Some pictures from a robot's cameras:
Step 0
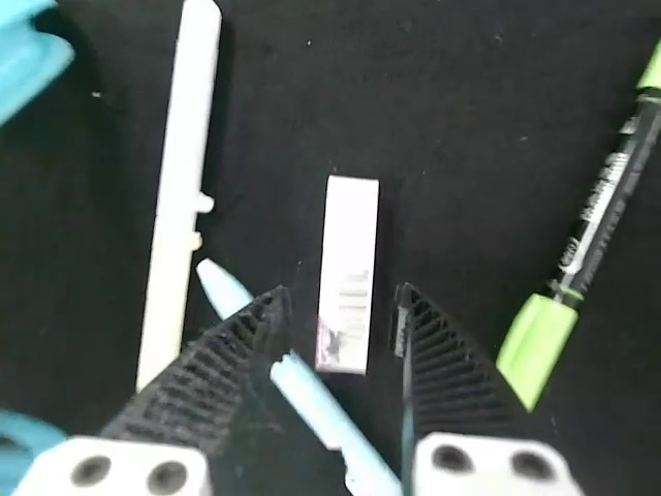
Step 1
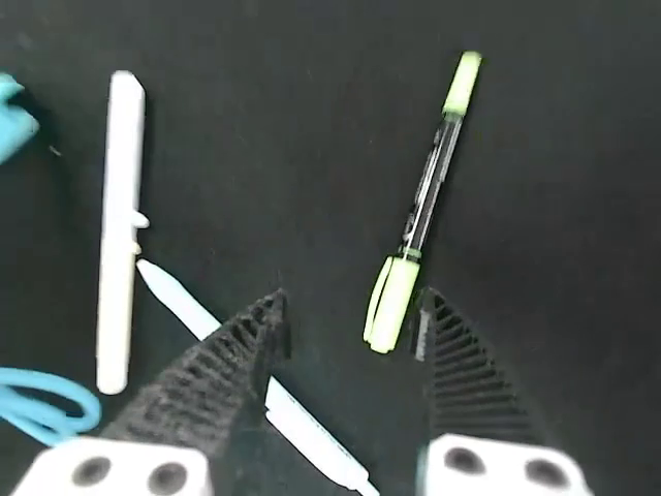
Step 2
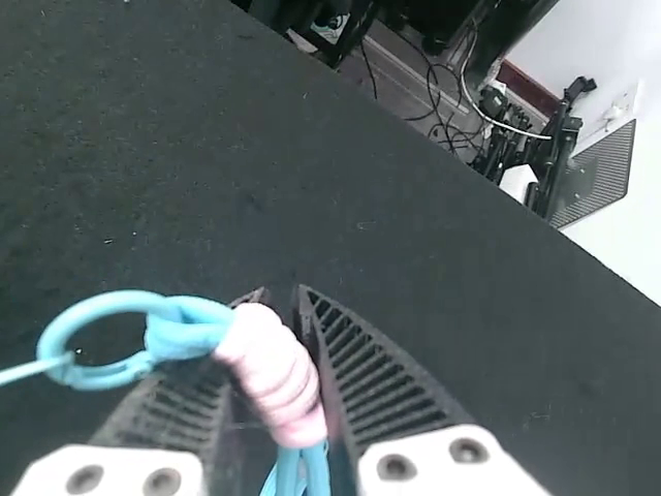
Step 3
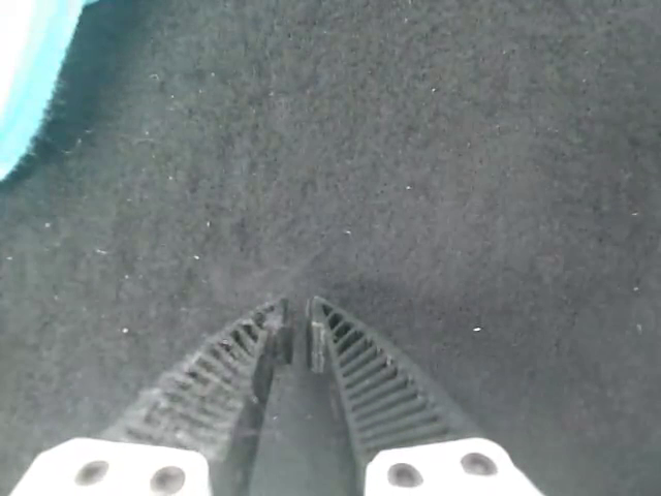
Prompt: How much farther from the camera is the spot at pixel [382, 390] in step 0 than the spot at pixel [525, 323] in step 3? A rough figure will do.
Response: 1 in

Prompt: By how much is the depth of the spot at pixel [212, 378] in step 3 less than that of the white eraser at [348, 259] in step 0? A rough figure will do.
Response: 2 in

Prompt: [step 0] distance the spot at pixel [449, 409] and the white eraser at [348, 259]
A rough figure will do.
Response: approx. 3 in

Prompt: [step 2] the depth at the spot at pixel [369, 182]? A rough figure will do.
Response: approx. 13 in

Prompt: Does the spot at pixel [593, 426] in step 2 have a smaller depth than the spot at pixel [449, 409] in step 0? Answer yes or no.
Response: no

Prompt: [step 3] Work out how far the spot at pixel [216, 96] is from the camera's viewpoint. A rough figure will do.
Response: approx. 6 in

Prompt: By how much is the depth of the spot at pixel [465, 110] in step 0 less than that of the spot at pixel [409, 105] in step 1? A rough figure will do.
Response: 2 in

